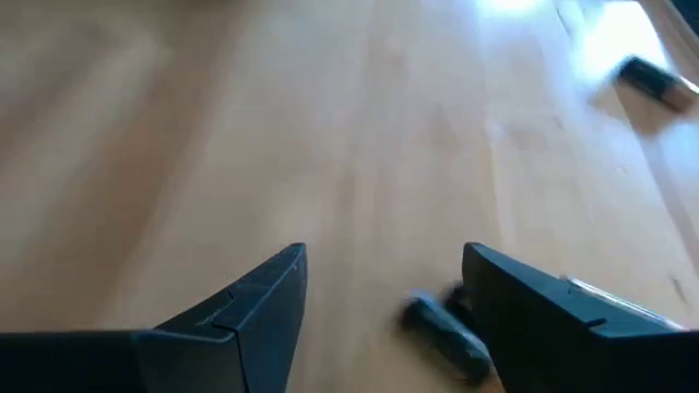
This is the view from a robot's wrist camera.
the small copper-tipped dark cylindrical battery @ (661, 85) lateral position vs fingertips (inches; use signs: + is right): +7.0
fingertip plane to the small copper-tipped dark cylindrical battery @ (661, 85) (inches): 5.2
Up or down in image to aim the fingers at the small copper-tipped dark cylindrical battery @ (661, 85): up
